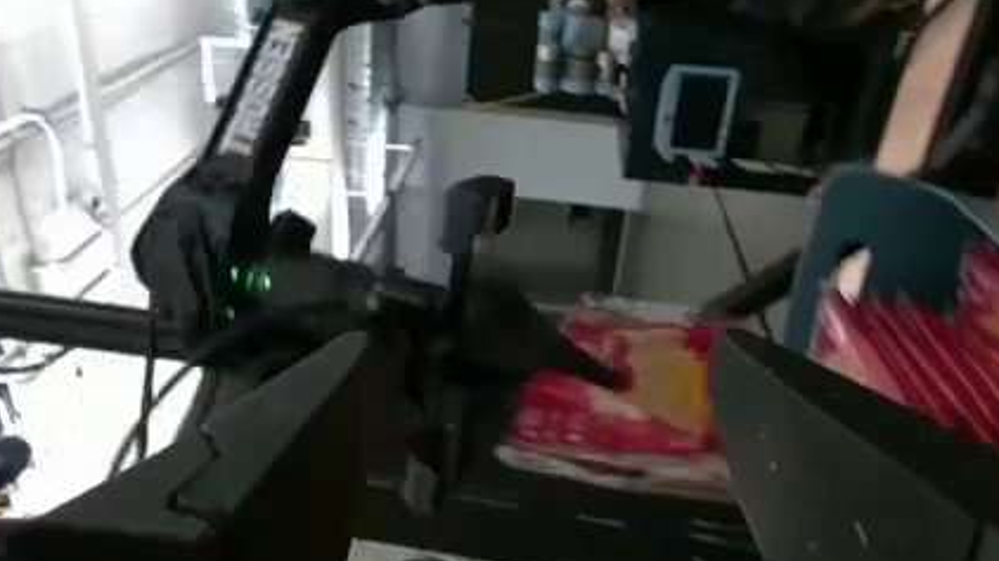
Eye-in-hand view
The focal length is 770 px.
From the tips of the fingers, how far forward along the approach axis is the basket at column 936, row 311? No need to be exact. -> Estimated 30 cm.
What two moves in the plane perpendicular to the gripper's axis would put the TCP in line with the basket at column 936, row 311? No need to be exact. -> Move the gripper 26 cm right and 14 cm down.
